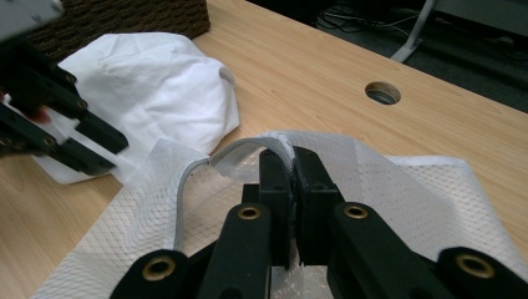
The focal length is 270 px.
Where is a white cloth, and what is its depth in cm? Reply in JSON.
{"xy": [155, 87], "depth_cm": 30.0}
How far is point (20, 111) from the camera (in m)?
0.213
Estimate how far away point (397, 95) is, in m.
0.389
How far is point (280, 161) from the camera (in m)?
0.101
